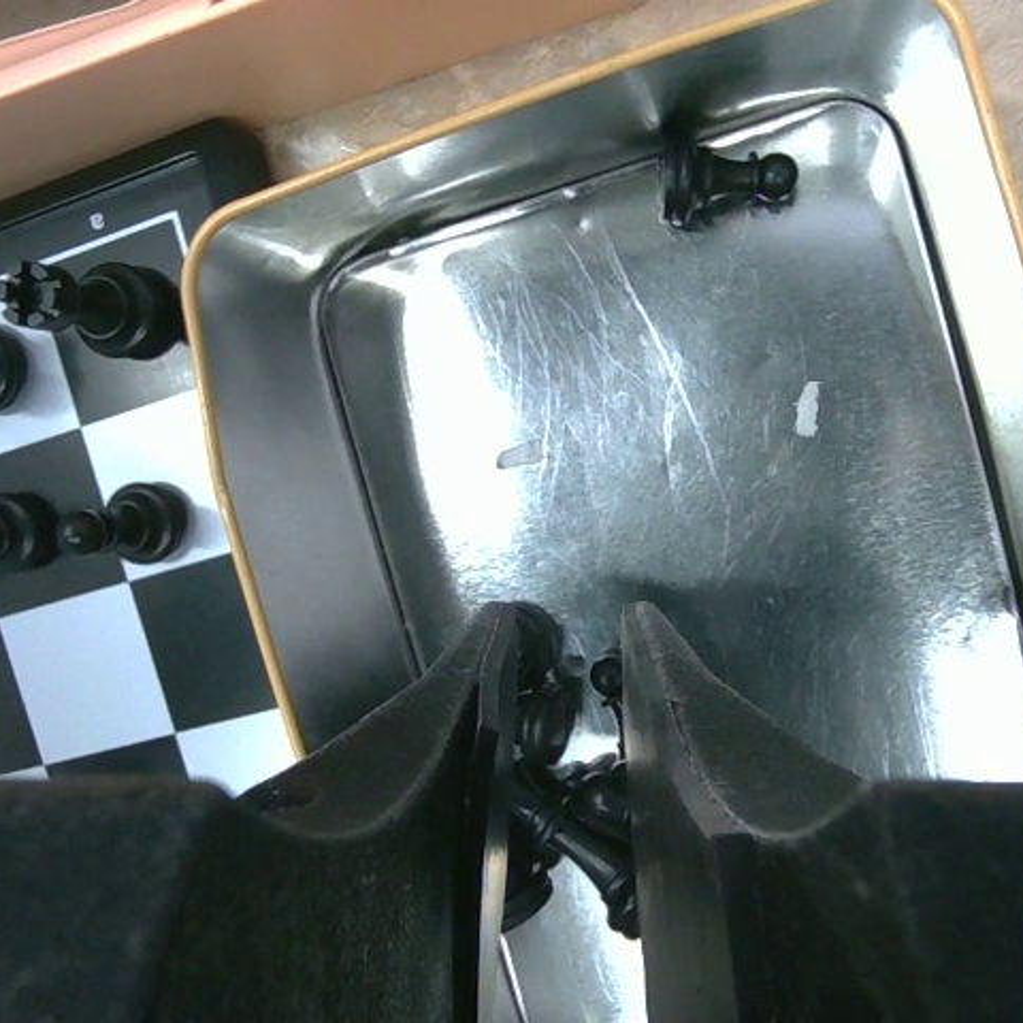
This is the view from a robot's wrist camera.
To grasp the black pawn at (137, 527), the gripper must open about 1.4cm.
The camera is separated from the metal tray by 17.6cm.
In camera coordinates, the black pawn at (137, 527) has a depth of 17.2cm.
Measured in 3D, the distance from the metal tray at (570, 406) to the black pawn at (137, 527) is 8.4cm.
